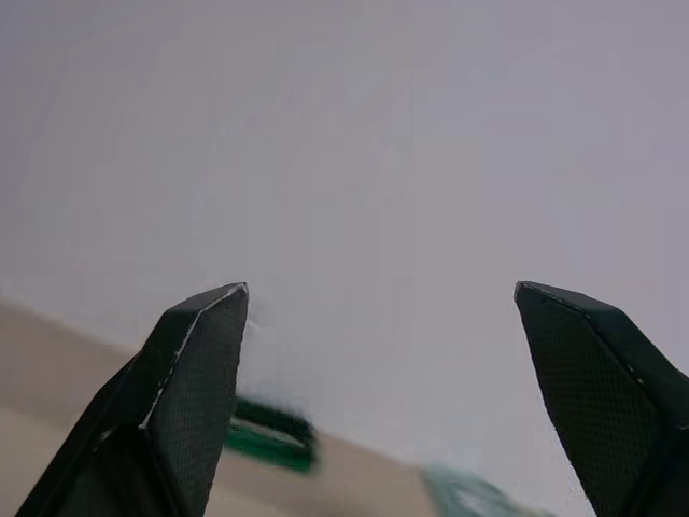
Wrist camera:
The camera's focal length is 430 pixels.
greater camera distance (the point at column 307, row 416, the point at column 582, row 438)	The point at column 307, row 416.
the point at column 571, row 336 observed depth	7.9 centimetres.
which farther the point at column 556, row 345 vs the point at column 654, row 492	The point at column 556, row 345.
